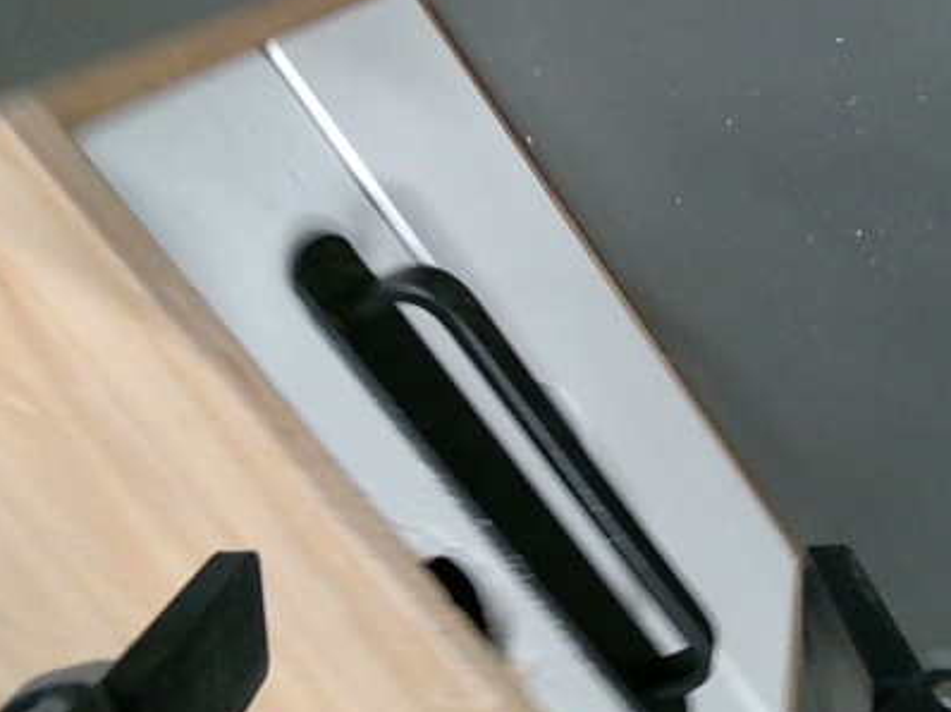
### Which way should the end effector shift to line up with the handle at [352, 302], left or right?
left

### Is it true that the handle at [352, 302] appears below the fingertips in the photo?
no

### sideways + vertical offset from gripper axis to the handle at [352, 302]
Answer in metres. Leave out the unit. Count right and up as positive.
[-0.057, 0.042]

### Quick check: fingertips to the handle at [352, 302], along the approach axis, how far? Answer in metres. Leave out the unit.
0.097

